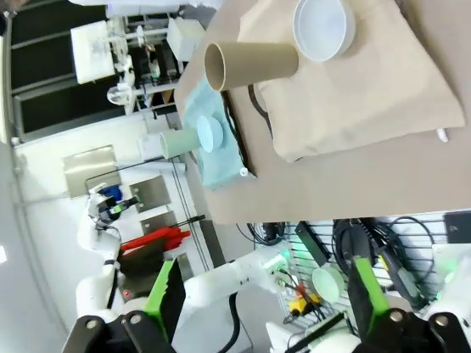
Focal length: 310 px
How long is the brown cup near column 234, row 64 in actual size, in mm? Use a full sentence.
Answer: A ruler laid along the brown cup near column 234, row 64 would read about 172 mm.
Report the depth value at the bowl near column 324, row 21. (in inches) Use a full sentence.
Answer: The distance between the lens and the bowl near column 324, row 21 is 17.6 in.
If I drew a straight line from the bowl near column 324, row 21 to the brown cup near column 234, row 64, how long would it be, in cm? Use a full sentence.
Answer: distance from the bowl near column 324, row 21 to the brown cup near column 234, row 64 is roughly 16.3 cm
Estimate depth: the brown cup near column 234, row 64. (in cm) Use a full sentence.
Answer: The brown cup near column 234, row 64 appears at a camera distance of 47.2 cm.
